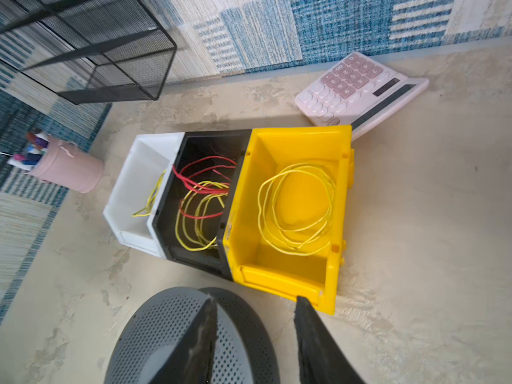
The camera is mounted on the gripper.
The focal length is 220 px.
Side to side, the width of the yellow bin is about 12.4 centimeters.
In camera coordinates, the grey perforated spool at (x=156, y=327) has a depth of 25.5 centimeters.
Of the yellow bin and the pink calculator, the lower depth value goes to the yellow bin.
